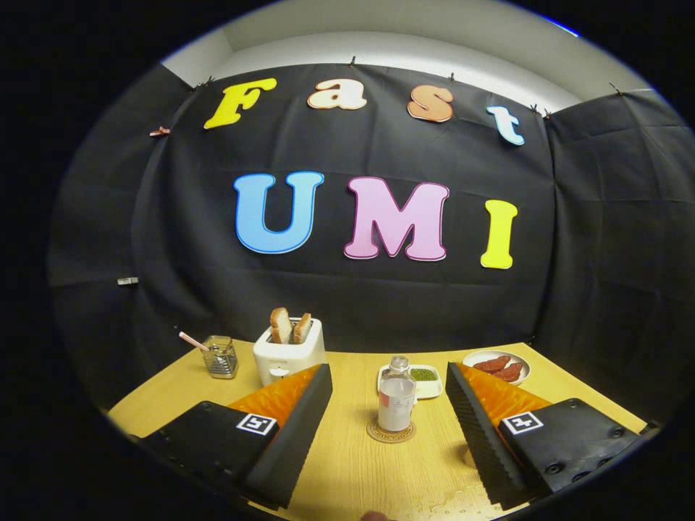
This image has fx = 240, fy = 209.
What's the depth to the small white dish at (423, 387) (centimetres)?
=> 45.5 centimetres
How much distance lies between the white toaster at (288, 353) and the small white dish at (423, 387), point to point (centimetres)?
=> 32.2 centimetres
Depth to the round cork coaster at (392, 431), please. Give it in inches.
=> 12.2 inches
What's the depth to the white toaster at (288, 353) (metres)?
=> 0.388 metres
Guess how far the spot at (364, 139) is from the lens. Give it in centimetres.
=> 73.9 centimetres
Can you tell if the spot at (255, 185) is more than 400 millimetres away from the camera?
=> yes
